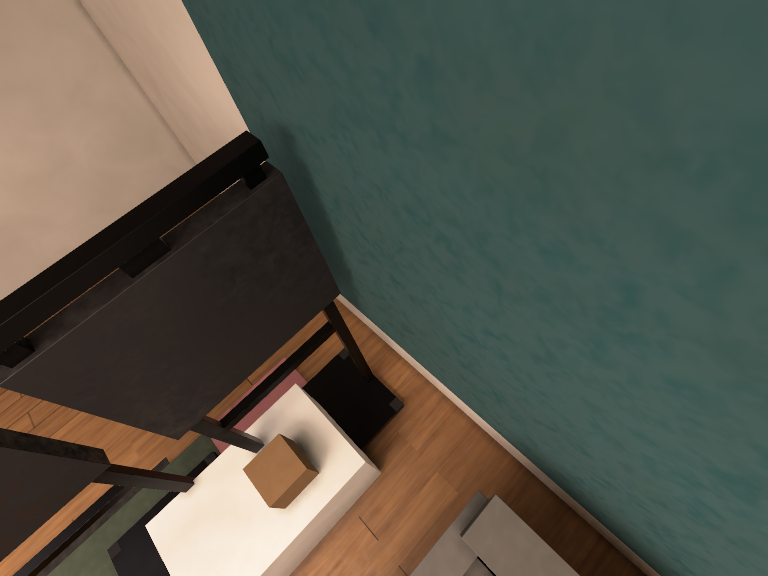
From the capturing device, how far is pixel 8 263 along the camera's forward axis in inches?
103.15

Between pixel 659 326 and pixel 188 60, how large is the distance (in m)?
1.70

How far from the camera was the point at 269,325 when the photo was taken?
1.28 m

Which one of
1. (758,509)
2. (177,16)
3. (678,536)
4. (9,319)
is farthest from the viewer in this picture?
(177,16)

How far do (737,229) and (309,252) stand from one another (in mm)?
1016

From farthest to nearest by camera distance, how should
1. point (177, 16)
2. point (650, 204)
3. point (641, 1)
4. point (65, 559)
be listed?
point (65, 559), point (177, 16), point (650, 204), point (641, 1)

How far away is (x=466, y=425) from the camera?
212.1 cm

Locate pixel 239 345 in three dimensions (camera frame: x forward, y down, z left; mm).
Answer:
(1226, 178, 447)

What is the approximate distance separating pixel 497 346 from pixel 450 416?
1346 mm

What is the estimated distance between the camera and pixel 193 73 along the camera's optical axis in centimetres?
153.9

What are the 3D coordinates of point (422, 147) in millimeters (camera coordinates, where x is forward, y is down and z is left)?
(612, -217, -59)

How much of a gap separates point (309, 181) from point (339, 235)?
21.0 cm

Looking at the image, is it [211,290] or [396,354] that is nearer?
[211,290]

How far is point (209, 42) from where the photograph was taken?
3.130ft

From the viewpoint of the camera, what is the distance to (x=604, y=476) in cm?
100.7

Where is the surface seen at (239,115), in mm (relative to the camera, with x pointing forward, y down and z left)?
(1476, -643, 539)

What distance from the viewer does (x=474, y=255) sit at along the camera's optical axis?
722mm

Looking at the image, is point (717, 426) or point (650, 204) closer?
point (650, 204)

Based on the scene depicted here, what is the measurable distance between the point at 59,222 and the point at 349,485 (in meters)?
2.62

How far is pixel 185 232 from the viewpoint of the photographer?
0.91 m

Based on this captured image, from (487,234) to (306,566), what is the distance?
1980mm

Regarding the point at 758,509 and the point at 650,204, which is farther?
the point at 758,509

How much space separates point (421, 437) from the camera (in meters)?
2.12
